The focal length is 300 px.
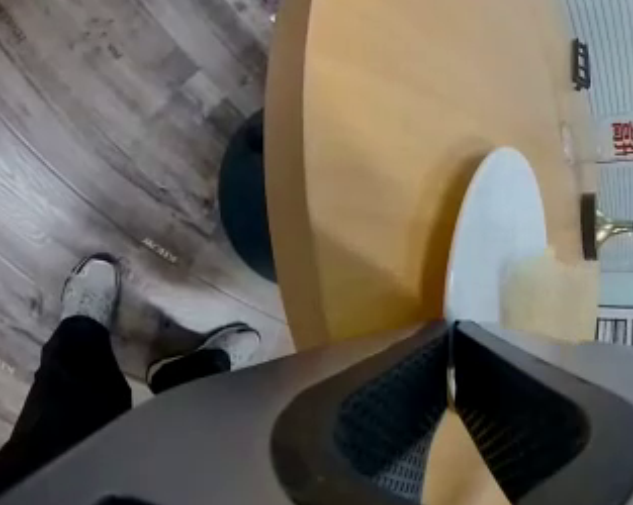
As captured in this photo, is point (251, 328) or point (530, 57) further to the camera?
point (251, 328)

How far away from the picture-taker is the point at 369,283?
0.101m

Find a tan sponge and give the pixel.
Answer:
(549, 297)

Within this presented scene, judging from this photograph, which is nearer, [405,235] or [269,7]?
[405,235]

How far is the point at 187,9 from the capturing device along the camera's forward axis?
0.667m

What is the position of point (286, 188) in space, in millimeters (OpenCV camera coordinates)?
(-9, -18, 91)

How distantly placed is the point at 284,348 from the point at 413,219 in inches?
36.32

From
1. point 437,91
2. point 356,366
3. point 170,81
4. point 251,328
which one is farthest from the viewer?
point 251,328

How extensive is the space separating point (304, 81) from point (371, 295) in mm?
69

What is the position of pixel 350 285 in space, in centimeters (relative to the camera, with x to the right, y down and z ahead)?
(1.0, 1.0, 9.6)

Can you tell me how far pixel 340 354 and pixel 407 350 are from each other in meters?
0.020

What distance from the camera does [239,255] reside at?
85.1 centimetres

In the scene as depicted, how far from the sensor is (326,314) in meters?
0.092

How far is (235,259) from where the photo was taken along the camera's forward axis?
2.840 feet

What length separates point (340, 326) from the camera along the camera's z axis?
97 mm

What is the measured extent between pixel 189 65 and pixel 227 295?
1.904 feet

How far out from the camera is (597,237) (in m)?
0.374

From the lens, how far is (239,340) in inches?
33.70
